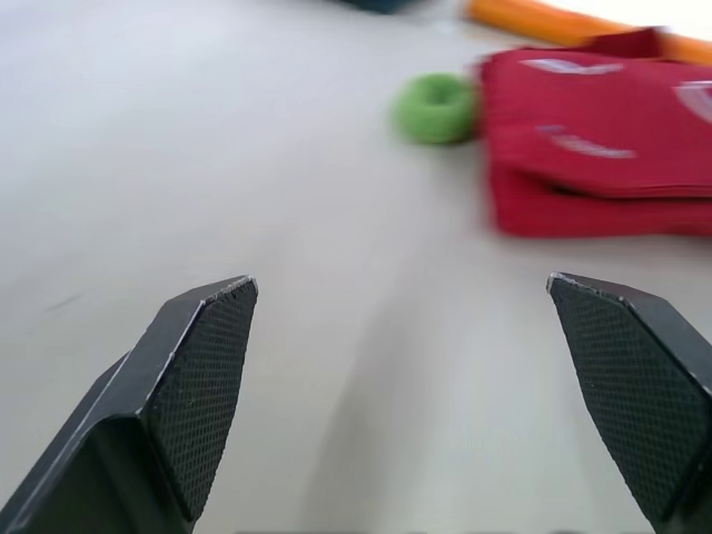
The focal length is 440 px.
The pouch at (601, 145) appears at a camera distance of 7.8in.
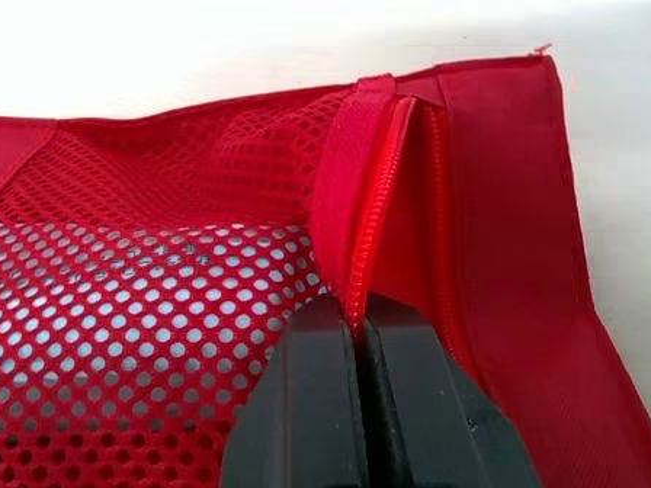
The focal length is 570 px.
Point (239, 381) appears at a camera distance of 3.8in.
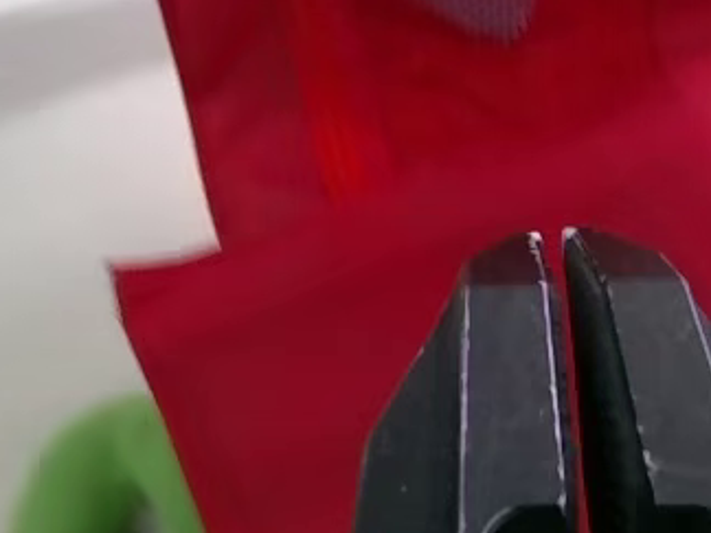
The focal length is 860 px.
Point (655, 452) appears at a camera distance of 2.3in.
